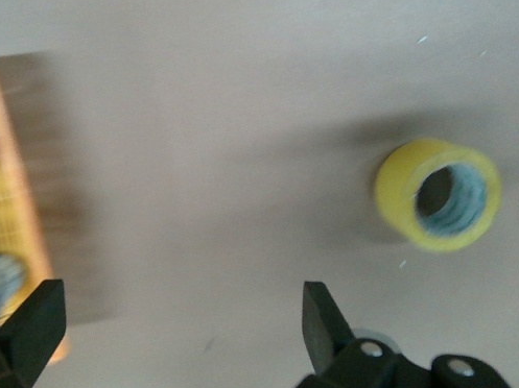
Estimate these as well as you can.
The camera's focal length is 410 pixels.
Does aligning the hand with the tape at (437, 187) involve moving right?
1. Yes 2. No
1
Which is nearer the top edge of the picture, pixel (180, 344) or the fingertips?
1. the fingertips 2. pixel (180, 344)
1
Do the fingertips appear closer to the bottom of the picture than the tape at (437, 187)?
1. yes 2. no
1
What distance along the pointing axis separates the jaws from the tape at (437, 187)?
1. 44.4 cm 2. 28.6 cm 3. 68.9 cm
2
